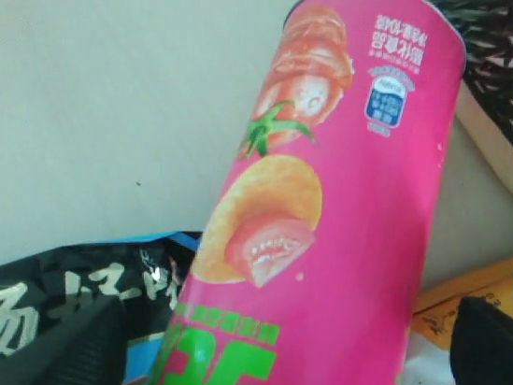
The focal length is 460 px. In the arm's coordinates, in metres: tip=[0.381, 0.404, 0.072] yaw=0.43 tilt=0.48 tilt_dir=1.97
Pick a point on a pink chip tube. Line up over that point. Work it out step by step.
Pink chip tube: at (318, 263)
Spot straight below the gripper: (295, 326)
Gap right in the picture ≈ 0.004 m
Gap up in the picture ≈ 0.017 m
Picture right, in the arm's axes = (cos(yaw), sin(yaw)) = (cos(0.43), sin(0.43)) = (0.909, 0.417)
Picture up, in the arm's axes = (-sin(yaw), cos(yaw)) = (-0.417, 0.909)
Move = gap right × picture right + gap up × picture up = 0.004 × (0.909, 0.417) + 0.017 × (-0.417, 0.909) = (-0.003, 0.017) m
Goal = tip + move = (0.381, 0.404) + (-0.003, 0.017) = (0.378, 0.421) m
Length of the move = √((-0.003)² + 0.017²) = 0.017 m
Lined up already (within 0.02 m)? 0.017 < 0.02, so yes
